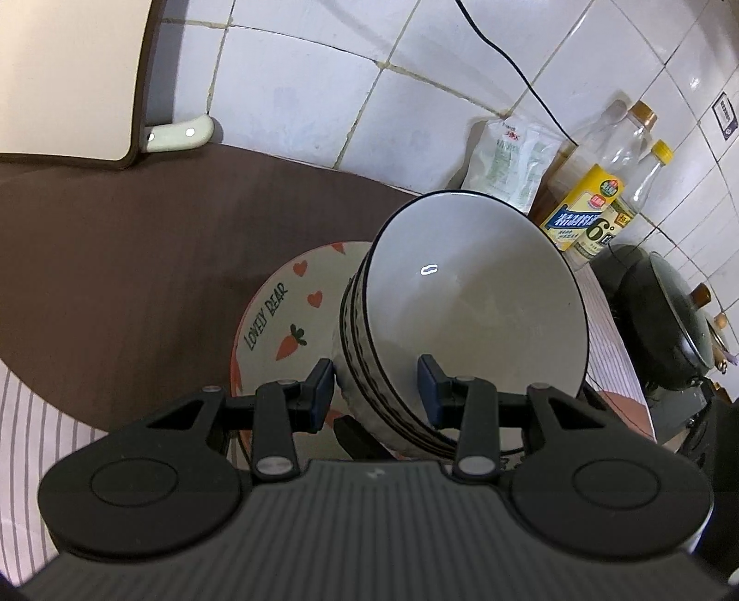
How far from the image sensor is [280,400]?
0.09m

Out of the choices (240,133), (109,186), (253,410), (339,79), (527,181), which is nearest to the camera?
(253,410)

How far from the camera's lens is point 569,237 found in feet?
1.30

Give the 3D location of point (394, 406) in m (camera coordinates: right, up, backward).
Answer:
(0.008, -0.039, -0.110)

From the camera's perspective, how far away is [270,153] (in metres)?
0.34

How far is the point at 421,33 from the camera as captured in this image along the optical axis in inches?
9.77

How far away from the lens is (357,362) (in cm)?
12.1

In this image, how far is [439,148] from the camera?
1.176 feet

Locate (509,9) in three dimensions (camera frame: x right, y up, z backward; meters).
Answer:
(0.128, 0.256, -0.222)

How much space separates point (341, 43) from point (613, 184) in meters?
0.34

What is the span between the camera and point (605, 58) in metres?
0.25

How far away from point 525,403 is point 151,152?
339 mm

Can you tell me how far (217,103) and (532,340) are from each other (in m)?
0.33

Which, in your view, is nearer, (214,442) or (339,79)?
(214,442)

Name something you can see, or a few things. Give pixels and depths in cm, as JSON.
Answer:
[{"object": "carrot-patterned plate", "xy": [281, 315], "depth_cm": 19.2}]

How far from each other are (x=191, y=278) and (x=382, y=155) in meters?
0.24

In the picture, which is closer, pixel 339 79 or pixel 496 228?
pixel 496 228

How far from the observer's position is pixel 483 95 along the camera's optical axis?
0.30 metres
